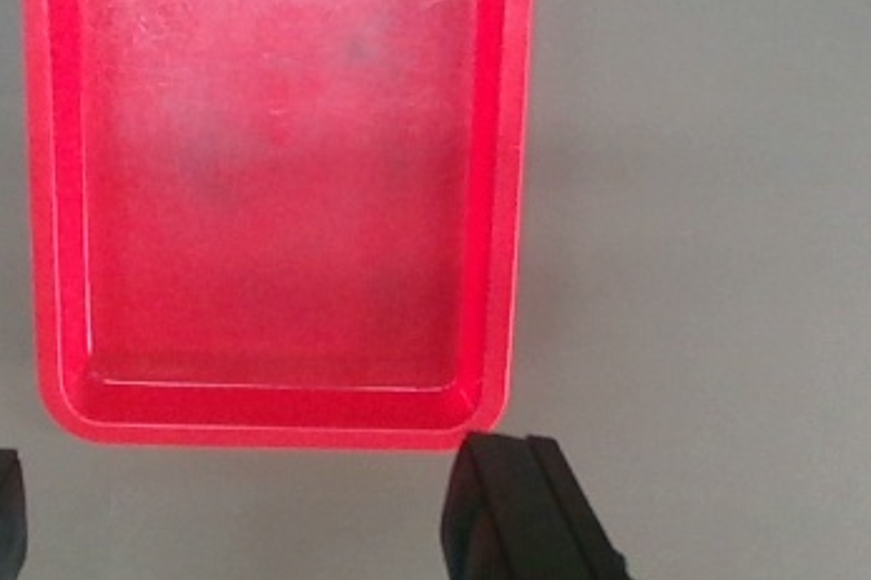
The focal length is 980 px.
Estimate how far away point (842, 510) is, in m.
0.585
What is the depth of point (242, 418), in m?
0.557
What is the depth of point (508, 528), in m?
0.163
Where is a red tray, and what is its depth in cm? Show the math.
Pixel: (279, 23)
Opposite edges: (30, 140), (520, 145)
Size in pixels = sqrt((520 - 30)^2 + (145 - 140)^2) = 490 px
Real size: about 26.3 cm
Distance = focal length * real size / size in pixels = 980 * 26.3 / 490 = 52.6 cm
